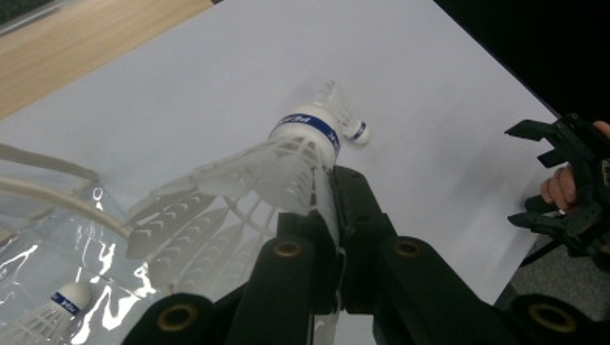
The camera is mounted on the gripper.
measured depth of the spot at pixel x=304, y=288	6.1 centimetres
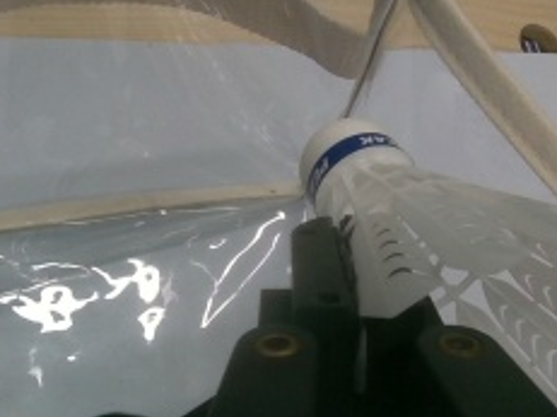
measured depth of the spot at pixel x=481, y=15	46.3 centimetres
